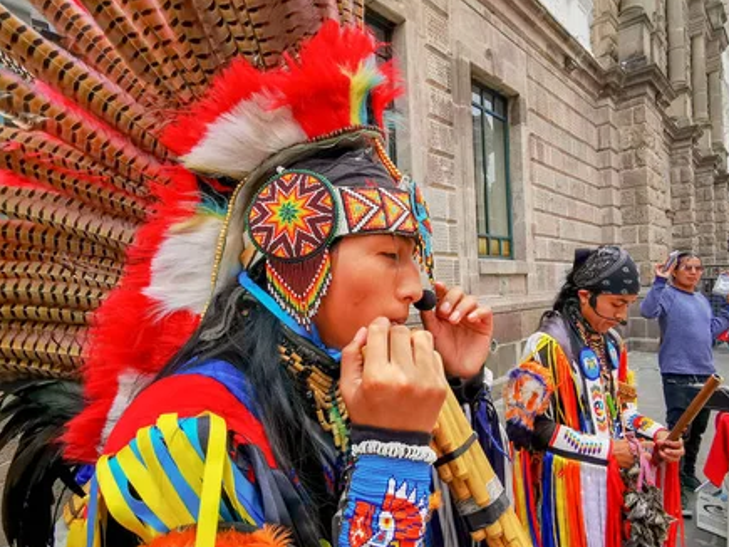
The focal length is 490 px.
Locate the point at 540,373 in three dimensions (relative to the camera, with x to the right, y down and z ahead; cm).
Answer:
(75, 43, 201)

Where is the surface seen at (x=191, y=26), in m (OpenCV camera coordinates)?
(-0.35, -0.50, 1.05)

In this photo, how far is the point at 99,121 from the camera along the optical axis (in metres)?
1.08

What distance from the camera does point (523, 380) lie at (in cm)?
206

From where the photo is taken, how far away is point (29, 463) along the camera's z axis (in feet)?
4.39

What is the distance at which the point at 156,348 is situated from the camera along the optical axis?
107cm

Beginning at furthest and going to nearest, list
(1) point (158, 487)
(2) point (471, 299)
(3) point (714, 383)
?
(3) point (714, 383) > (2) point (471, 299) > (1) point (158, 487)

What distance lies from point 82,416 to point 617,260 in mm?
2151

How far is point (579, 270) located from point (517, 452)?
3.06 ft

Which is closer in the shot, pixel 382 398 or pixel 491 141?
pixel 382 398

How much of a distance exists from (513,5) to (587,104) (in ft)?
11.8

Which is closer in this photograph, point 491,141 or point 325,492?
point 325,492

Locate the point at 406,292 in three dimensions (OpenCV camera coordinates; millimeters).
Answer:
(88, 41, 992)

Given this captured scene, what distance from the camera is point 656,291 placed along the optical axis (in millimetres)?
4337

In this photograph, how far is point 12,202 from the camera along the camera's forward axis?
1.06 meters

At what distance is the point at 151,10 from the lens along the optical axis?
3.39 ft

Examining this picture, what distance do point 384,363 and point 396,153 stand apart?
493cm

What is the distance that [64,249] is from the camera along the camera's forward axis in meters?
1.10

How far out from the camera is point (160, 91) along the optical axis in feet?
3.54

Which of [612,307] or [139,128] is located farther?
[612,307]

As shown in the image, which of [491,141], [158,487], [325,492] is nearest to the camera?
[158,487]

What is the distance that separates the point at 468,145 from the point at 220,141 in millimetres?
5765

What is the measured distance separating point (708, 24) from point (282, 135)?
2303 cm
